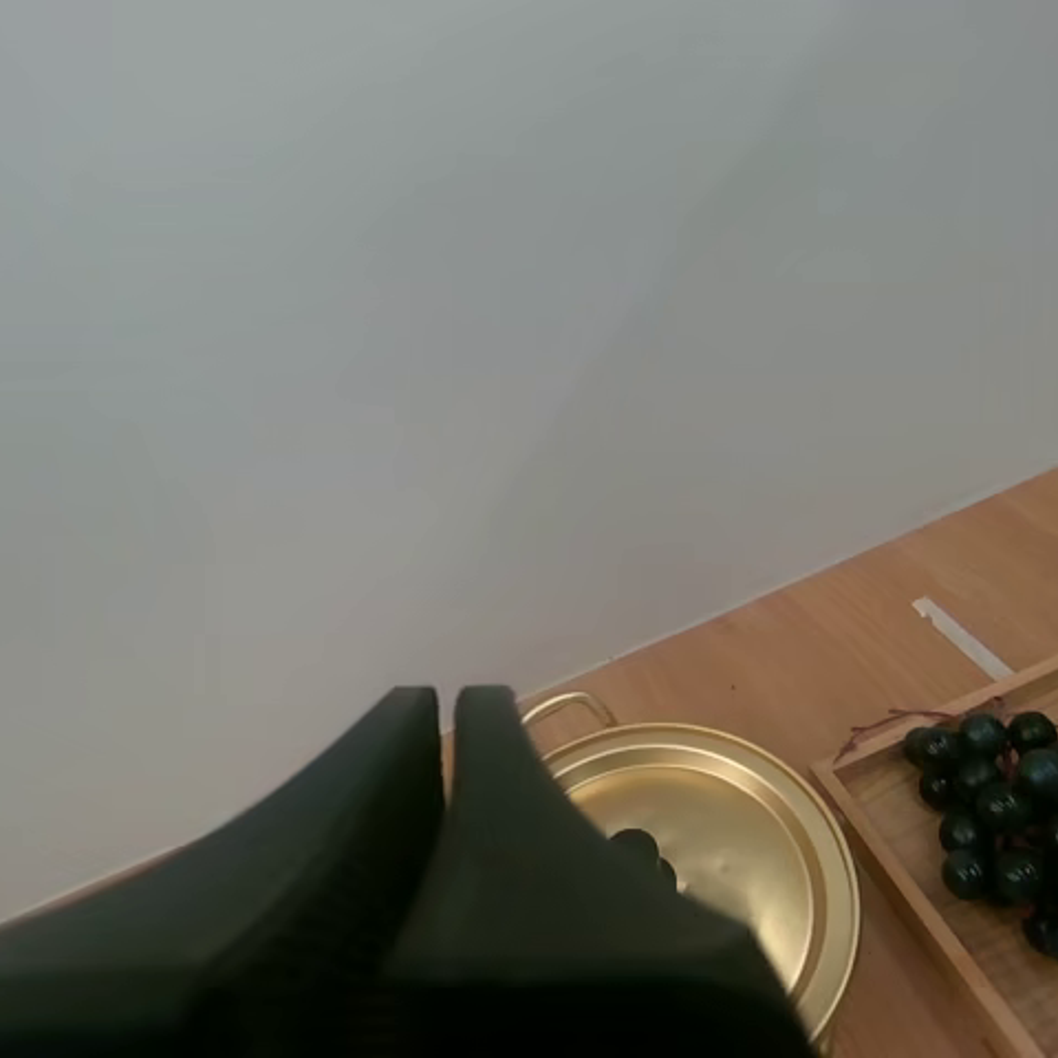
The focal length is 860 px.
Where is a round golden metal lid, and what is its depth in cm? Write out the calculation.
Pixel: (752, 847)
Edge pixels: (623, 727), (855, 954)
Span in the image = sqrt((855 - 623)^2 + (954 - 727)^2) = 325 px
True span ≈ 14.1 cm
Depth = focal length * true span / span in the image = 860 * 14.1 / 325 = 37.3 cm
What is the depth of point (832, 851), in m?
0.341
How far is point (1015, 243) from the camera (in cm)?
49.1
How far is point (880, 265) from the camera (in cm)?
47.1
